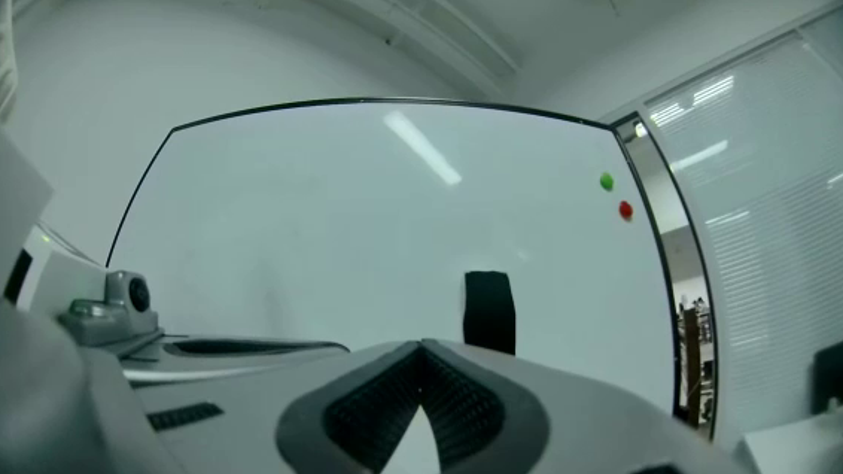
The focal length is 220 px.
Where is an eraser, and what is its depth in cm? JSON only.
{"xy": [487, 312], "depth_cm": 22.2}
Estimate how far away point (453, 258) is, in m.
0.279
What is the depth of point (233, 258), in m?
0.269
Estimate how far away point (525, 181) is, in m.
0.332
